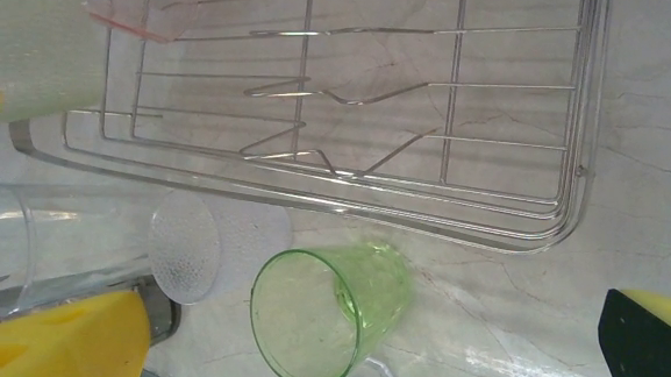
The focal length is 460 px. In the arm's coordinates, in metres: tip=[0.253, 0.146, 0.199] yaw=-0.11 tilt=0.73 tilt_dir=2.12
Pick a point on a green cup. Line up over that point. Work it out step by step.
Green cup: at (323, 303)
Spot straight below the gripper: (535, 231)
Gap right in the picture ~ -0.136 m
Gap up in the picture ~ -0.051 m
Picture right, in the arm's axes = (cos(yaw), sin(yaw)) = (cos(-0.11), sin(-0.11)) = (0.994, -0.110)
Picture up, in the arm's axes = (-sin(yaw), cos(yaw)) = (0.110, 0.994)
Move = gap right * picture right + gap up * picture up = -0.136 * (0.994, -0.110) + (-0.051) * (0.110, 0.994) = (-0.141, -0.036) m
Target = tip + move = (0.253, 0.146) + (-0.141, -0.036) = (0.112, 0.110) m
Distance to move = sqrt((-0.141)**2 + (-0.036)**2) = 0.146 m
Already lined up (within 0.02 m)? 0.146 >= 0.02, so no
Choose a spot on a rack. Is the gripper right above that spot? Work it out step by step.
Rack: at (391, 65)
Spot straight below the gripper: (535, 231)
Gap right in the picture ~ -0.087 m
Gap up in the picture ~ 0.106 m
Picture right, in the arm's axes = (cos(yaw), sin(yaw)) = (cos(-0.11), sin(-0.11)) = (0.994, -0.110)
Picture up, in the arm's axes = (-sin(yaw), cos(yaw)) = (0.110, 0.994)
Move = gap right * picture right + gap up * picture up = -0.087 * (0.994, -0.110) + 0.106 * (0.110, 0.994) = (-0.075, 0.115) m
Target = tip + move = (0.253, 0.146) + (-0.075, 0.115) = (0.178, 0.261) m
Distance to move = sqrt((-0.075)**2 + 0.115**2) = 0.137 m
Lined up (within 0.02 m)? 0.137 >= 0.02, so no
